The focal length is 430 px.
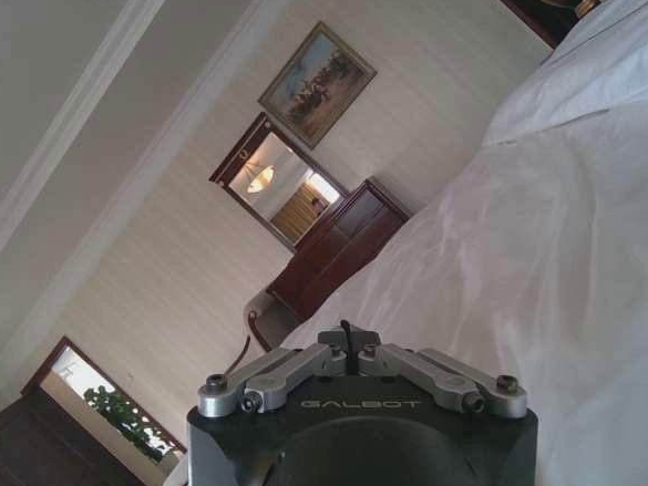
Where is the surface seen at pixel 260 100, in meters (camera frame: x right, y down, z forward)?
(-0.522, -1.186, 3.585)

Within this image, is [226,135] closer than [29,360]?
Yes

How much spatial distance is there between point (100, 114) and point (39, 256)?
1483mm

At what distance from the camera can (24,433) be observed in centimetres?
435.7

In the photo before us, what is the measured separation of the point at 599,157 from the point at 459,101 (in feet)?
9.927

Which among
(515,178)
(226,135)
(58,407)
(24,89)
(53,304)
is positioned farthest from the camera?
(58,407)

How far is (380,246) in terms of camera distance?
3191mm

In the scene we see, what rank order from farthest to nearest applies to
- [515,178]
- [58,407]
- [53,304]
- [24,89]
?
1. [58,407]
2. [53,304]
3. [24,89]
4. [515,178]

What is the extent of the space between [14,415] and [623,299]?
558.2 cm

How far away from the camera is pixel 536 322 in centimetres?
34.6

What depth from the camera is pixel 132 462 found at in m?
4.768

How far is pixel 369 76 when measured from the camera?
3401 millimetres

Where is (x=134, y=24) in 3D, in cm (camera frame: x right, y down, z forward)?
(-115.9, -133.7, 262.5)

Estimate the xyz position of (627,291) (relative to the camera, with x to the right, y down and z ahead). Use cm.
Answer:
(19.2, 3.1, 27.1)

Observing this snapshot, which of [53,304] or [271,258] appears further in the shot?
[53,304]

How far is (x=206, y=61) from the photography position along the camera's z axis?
3.481m

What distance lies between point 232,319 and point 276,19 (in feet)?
8.602

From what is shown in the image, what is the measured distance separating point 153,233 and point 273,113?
1580 millimetres

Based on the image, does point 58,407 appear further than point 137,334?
Yes

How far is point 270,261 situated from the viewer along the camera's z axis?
3857 mm

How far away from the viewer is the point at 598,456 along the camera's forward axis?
0.223m

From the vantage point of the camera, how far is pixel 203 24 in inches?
121.98

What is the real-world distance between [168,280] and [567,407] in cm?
415.9
